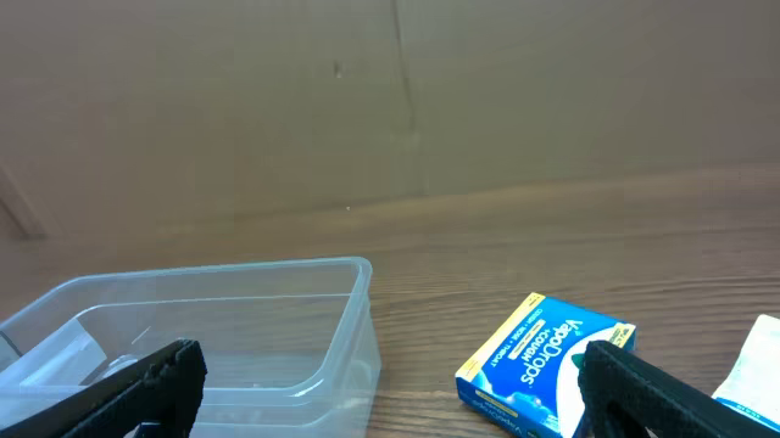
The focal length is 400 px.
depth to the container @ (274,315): 336 mm
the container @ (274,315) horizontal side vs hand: left
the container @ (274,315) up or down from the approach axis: down
